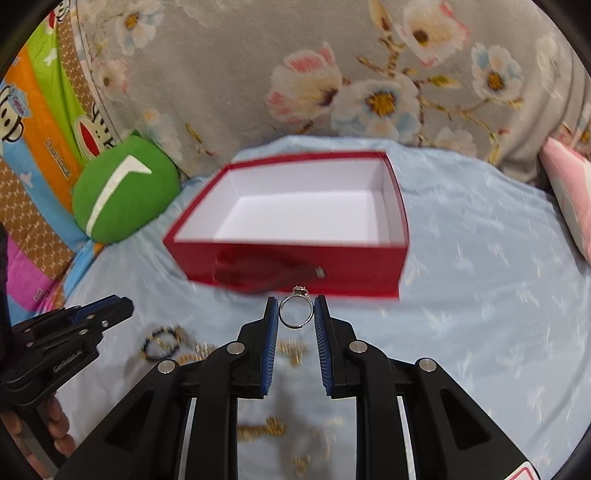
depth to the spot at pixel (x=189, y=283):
0.334 m
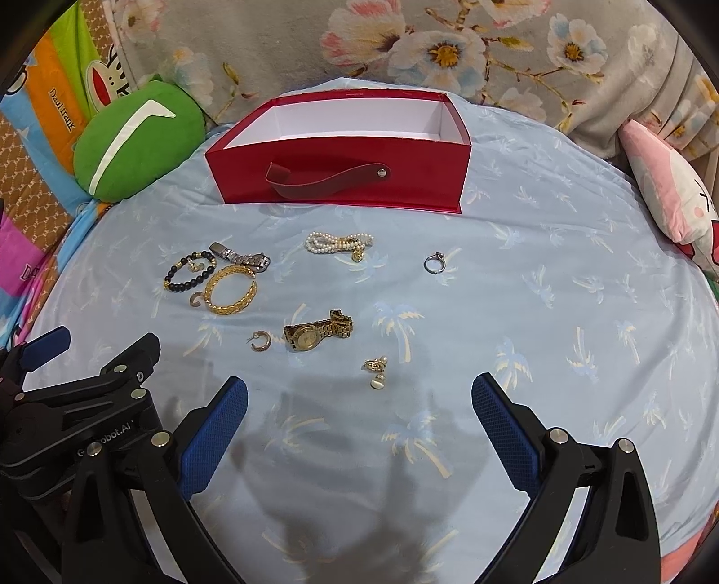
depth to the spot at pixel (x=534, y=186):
0.358 m
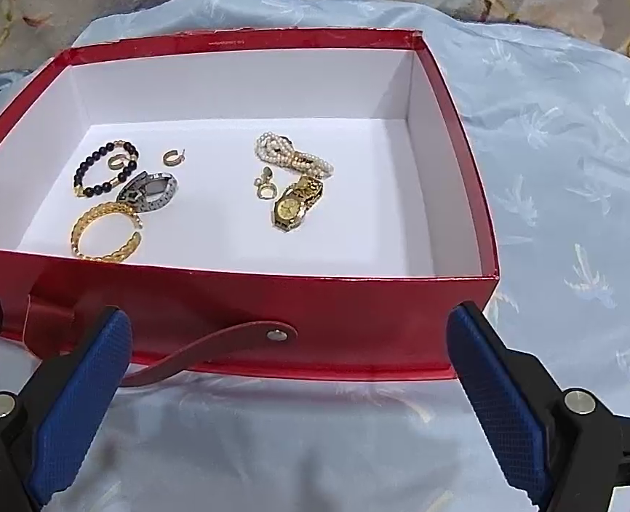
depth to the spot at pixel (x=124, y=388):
0.226 m
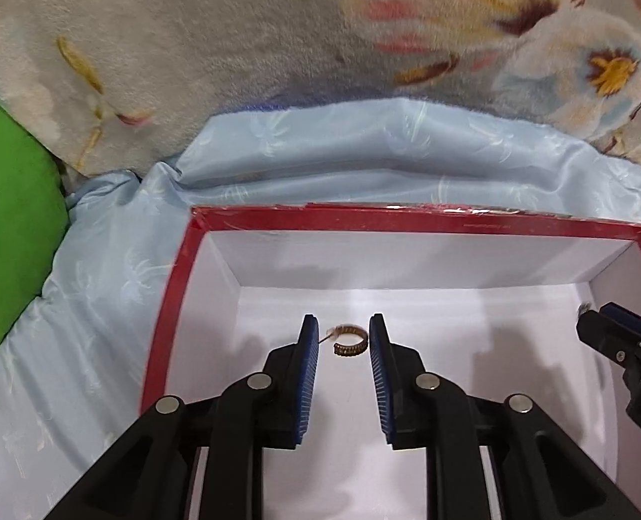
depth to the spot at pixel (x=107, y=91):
0.188 m
